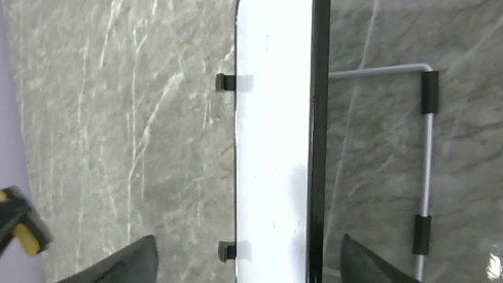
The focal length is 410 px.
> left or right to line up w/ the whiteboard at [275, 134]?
Right
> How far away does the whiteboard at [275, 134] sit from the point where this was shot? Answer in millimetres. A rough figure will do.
198 mm
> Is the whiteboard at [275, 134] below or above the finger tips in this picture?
Above
